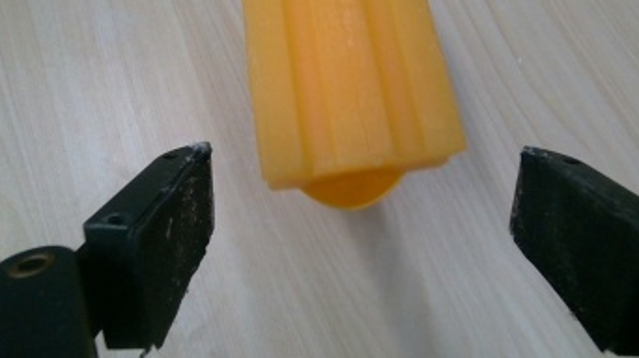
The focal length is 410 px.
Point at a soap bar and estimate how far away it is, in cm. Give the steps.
Location: (357, 122)
Edge pixels: (248, 72), (439, 48)
Size in pixels = √((439 − 248)² + (72 − 48)²) = 193 px
Actual size ≈ 7.1 cm
Depth = focal length × actual size ÷ size in pixels = 410 × 7.1 ÷ 193 = 15.1 cm
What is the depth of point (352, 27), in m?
0.150
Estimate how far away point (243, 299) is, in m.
0.204
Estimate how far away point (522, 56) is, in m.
0.244
